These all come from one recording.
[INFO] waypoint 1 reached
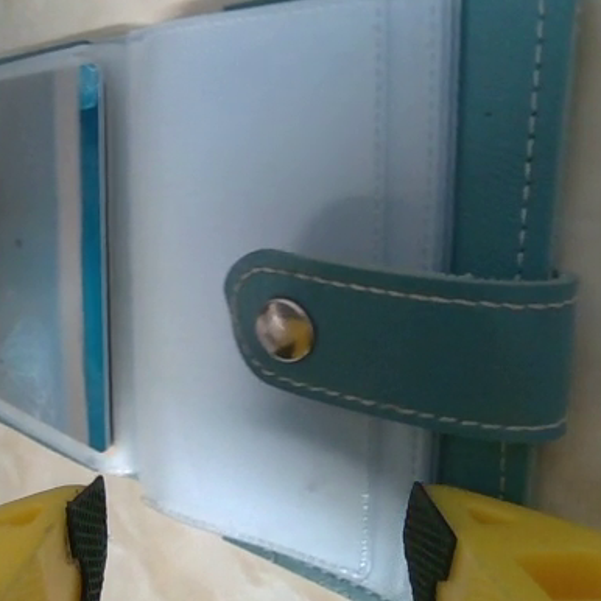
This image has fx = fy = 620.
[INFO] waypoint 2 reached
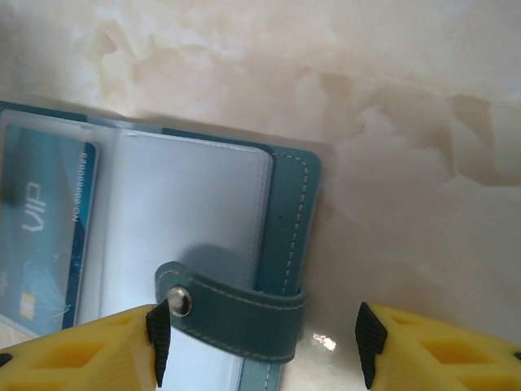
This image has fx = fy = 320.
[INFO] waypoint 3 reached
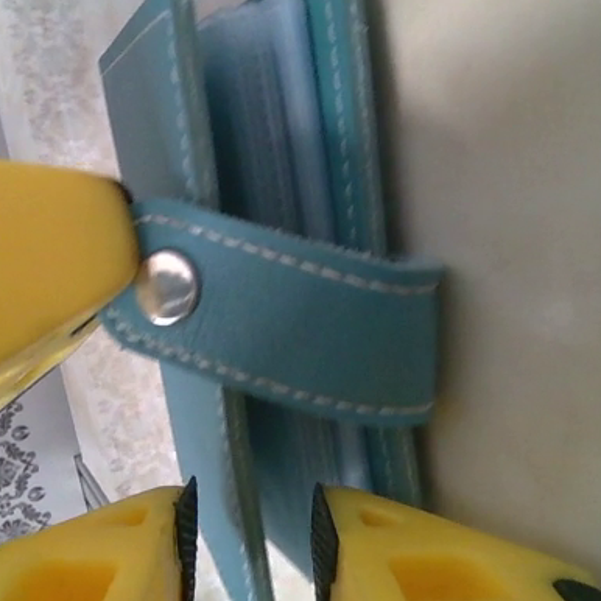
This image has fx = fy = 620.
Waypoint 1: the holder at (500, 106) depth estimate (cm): 8.1
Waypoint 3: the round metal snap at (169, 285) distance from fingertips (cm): 3.9
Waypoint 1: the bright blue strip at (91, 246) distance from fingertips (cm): 6.9
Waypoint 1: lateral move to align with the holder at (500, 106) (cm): right: 3.2
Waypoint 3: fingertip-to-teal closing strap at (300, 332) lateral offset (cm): right: 0.5
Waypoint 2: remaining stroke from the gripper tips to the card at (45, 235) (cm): 4.5
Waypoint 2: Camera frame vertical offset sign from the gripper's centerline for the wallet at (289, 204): up
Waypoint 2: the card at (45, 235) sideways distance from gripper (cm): left: 9.1
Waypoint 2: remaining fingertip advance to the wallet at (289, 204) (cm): 1.8
